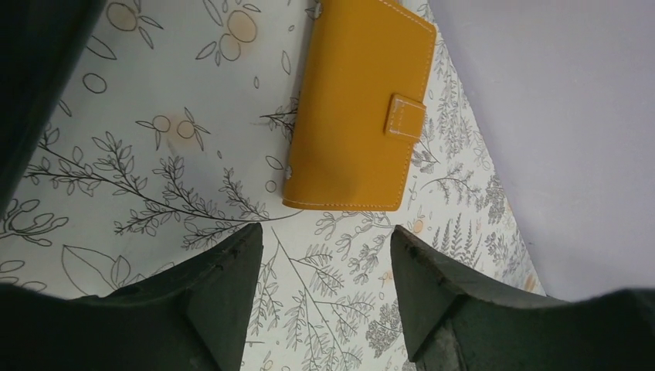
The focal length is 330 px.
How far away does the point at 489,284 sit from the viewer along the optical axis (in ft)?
0.272

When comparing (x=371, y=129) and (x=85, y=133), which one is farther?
(x=371, y=129)

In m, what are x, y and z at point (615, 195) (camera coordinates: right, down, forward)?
(0.249, 0.006, 0.285)

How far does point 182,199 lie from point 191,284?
6.2cm

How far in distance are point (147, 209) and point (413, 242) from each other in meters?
0.099

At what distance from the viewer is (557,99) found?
22.6 centimetres

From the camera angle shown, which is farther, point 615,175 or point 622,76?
point 615,175

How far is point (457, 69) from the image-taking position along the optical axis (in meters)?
0.245

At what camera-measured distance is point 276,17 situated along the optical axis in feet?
0.455

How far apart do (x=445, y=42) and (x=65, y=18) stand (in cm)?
21.8

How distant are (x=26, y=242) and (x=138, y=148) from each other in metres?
0.043

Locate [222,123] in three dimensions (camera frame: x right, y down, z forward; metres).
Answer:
(-0.043, -0.027, 0.134)

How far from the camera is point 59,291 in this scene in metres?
0.111

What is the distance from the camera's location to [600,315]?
1.46 inches

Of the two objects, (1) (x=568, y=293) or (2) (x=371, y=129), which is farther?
(1) (x=568, y=293)

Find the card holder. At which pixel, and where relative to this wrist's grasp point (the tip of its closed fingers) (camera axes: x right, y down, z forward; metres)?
[358,108], offset (0.016, -0.057, 0.009)

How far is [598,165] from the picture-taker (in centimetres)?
26.4

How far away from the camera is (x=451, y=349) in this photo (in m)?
0.073
